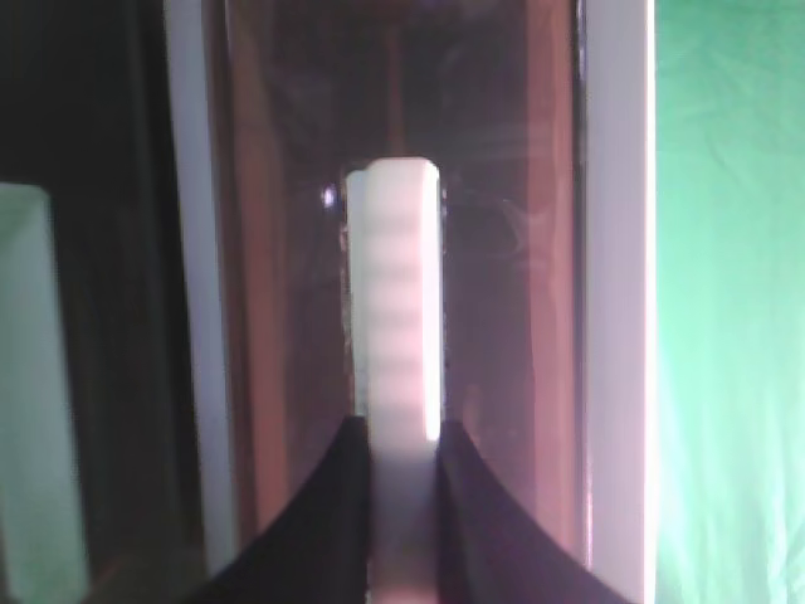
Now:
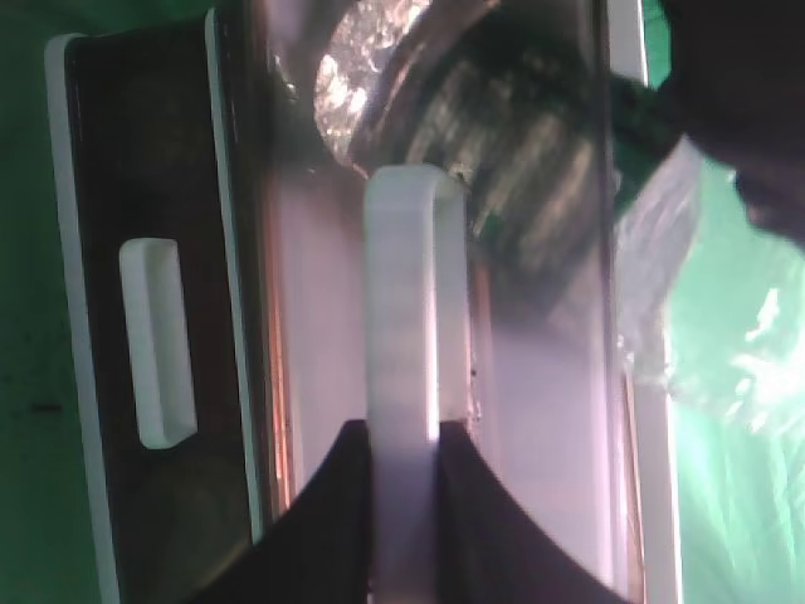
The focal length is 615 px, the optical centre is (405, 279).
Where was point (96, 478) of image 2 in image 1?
out of view
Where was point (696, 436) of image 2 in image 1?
[673, 496]
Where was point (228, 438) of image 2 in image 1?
out of view
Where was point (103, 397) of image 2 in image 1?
out of view
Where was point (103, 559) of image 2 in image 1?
out of view
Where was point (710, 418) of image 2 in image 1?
[693, 474]
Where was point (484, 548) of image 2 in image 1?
on the gripper
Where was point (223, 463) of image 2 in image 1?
out of view
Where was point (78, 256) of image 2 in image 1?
out of view
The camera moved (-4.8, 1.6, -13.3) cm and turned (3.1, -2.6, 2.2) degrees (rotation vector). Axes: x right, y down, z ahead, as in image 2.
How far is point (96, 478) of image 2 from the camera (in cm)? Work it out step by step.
Same point in image 1: out of view, so can't triangulate
Depth by eye ≈ 35.1 cm
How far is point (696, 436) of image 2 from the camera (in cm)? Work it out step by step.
Same point in image 1: (673, 496)
Lens distortion: small
With the camera's turn undone = (673, 496) rotated by (-3.1, 2.6, -2.2) degrees = (722, 528)
Disparity in y = 528 - 436 = 92 px
Pixels from centre = 528 - 279 = 249 px
Depth = (focal length * move down - pixels from centre * move ahead) / disparity = (615 * 1.6 - 249 * (-13.3)) / 92 = (984 - (-3311.7)) / 92 = 4295.7 / 92 = 46.7 cm
